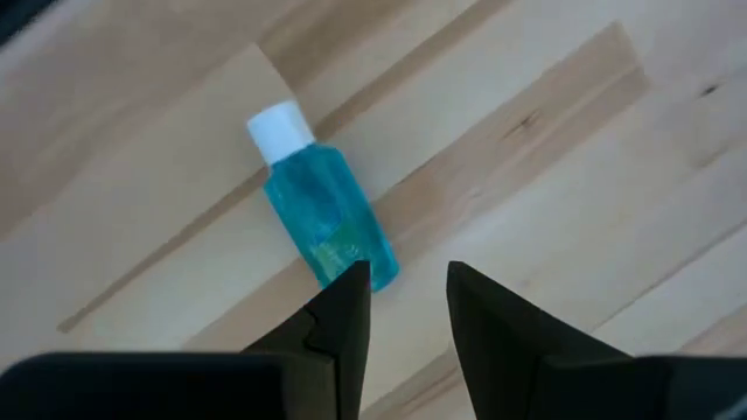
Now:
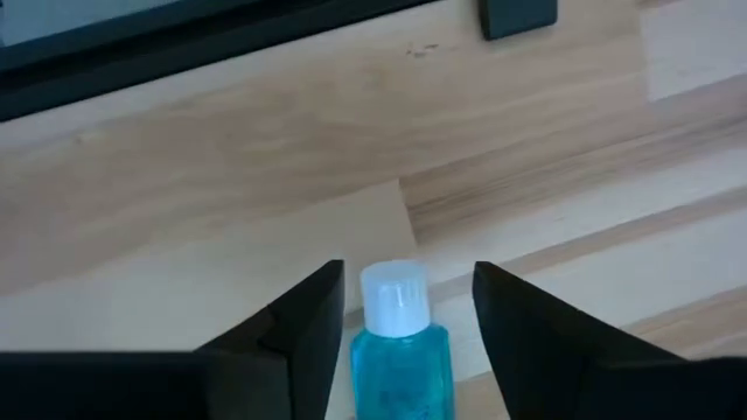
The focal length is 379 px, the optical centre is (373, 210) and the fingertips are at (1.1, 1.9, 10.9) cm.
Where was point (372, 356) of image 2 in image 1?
[282, 183]
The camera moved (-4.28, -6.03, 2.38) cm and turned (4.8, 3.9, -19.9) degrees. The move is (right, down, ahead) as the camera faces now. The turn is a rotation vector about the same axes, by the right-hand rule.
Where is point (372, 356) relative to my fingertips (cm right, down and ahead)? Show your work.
Match in image 1: (282, 183)
Lens distortion: small
Without the rotation = (282, 183) rotated by (-4.8, -3.9, 19.9) degrees = (265, 180)
Shift in y = 180 - 356 = -176 px
Pixels from centre = 180 - 210 = -30 px
Depth = (focal length · move down - pixels from centre · move ahead) / shift = (379 · (-6.03) - (-30) · 2.38) / (-176) = (-2285.37 - (-71.4)) / (-176) = -2213.97 / (-176) = 12.6 cm
Right of the camera = (x - centre x) · depth / focal length = (372 - 373) · 12.6 / 379 = 0.0 cm
Down from the camera = (y - centre y) · depth / focal length = (356 - 210) · 12.6 / 379 = 4.9 cm
From the fingertips = (right, down, depth) - fingertips = (0.0, 4.9, 12.6) - (1.1, 1.9, 10.9) = (-1.1, 3.0, 1.7) cm
If I closed now, would that point be between the fingertips? no
